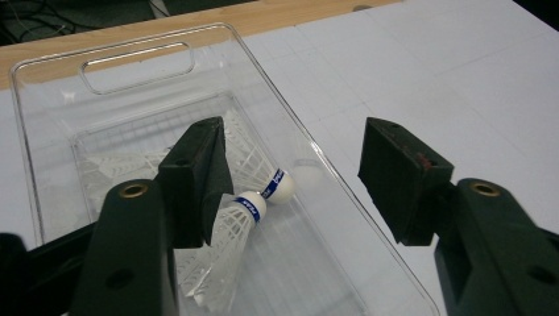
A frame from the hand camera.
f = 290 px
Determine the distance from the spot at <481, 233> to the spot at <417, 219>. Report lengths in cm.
2.3 centimeters
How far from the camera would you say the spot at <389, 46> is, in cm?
38.3 centimeters
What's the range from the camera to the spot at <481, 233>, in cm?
6.1 centimeters
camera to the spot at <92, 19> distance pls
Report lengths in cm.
136.5 centimeters
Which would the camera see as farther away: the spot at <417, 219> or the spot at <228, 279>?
the spot at <228, 279>
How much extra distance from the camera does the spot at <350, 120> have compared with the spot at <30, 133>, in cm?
13.6 centimeters
